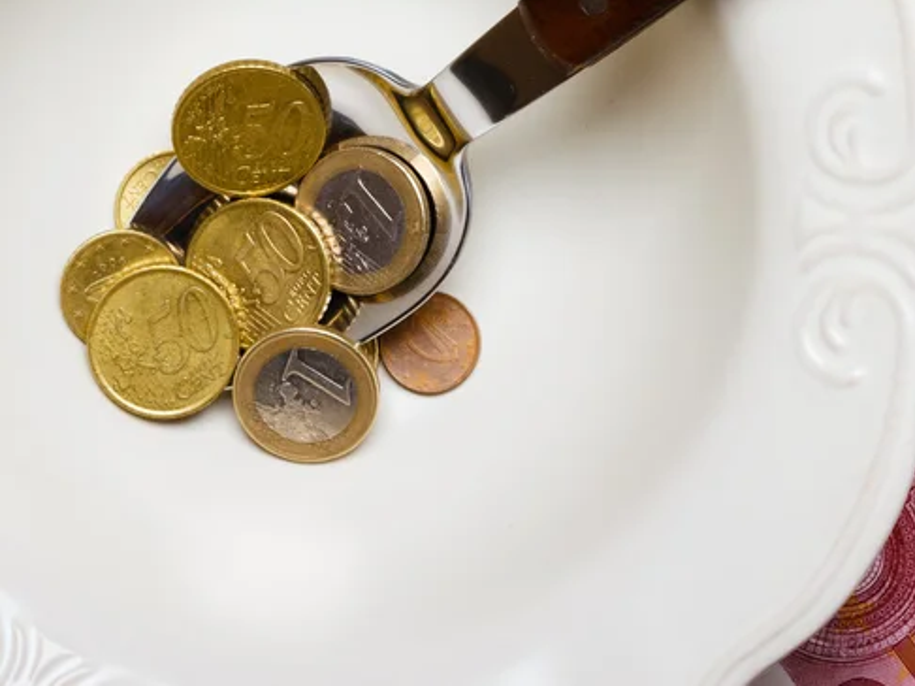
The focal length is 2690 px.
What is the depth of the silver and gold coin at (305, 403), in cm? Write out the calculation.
Endpoints: (231, 395), (379, 395)
True span: about 2.3 cm
Span in pixels = 379 - 231 = 148 px
Depth = focal length * true span / span in pixels = 2690 * 2.3 / 148 = 41.8 cm
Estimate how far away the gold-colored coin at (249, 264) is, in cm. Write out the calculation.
Endpoints: (224, 204), (306, 326)
True span: about 2.3 cm
Span in pixels = sqrt((306 - 224)^2 + (326 - 204)^2) = 147 px
Depth = focal length * true span / span in pixels = 2690 * 2.3 / 147 = 42.1 cm
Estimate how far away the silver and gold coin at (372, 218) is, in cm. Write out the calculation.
Endpoints: (336, 148), (401, 284)
True span: about 2.4 cm
Span in pixels = sqrt((401 - 336)^2 + (284 - 148)^2) = 151 px
Depth = focal length * true span / span in pixels = 2690 * 2.4 / 151 = 42.8 cm
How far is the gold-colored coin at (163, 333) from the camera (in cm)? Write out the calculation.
Endpoints: (162, 264), (162, 421)
True span: about 2.5 cm
Span in pixels = 421 - 264 = 157 px
Depth = focal length * true span / span in pixels = 2690 * 2.5 / 157 = 42.8 cm
